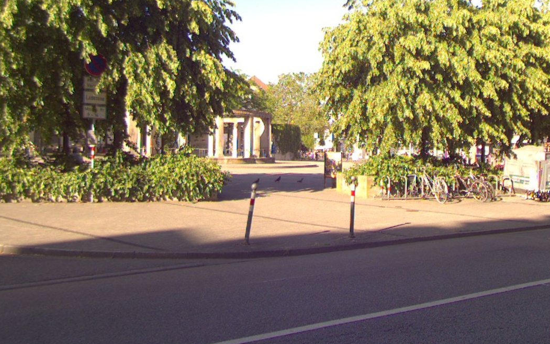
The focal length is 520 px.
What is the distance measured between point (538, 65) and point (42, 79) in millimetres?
15578

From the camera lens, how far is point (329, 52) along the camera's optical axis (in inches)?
629

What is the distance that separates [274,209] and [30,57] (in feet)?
21.8

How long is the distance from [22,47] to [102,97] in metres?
2.22

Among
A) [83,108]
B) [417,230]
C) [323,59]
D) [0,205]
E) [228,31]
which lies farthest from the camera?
[323,59]

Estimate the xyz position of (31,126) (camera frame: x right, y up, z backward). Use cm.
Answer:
(-609, 111, -1337)

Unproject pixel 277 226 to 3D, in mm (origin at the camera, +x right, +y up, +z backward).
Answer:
(55, -1009, -10112)

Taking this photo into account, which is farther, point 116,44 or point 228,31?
point 228,31

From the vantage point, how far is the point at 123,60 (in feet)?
40.7

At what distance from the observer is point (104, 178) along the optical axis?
13.5m

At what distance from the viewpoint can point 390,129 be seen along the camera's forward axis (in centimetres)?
1566

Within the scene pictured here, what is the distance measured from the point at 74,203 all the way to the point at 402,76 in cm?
945

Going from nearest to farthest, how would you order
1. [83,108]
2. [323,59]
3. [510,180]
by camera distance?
1. [83,108]
2. [323,59]
3. [510,180]

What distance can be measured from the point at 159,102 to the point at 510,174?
11553mm

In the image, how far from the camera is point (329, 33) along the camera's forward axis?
17118mm

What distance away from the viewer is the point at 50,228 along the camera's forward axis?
30.8ft

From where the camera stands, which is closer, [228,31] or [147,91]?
[147,91]

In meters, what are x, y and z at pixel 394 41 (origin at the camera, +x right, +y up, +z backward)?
(3.61, 3.76, -15.13)

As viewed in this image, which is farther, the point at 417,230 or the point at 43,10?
the point at 43,10

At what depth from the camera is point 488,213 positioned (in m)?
12.0

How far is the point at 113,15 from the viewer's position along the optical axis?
13.1 metres

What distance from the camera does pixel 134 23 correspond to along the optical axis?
43.8ft

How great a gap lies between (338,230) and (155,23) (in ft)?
24.3
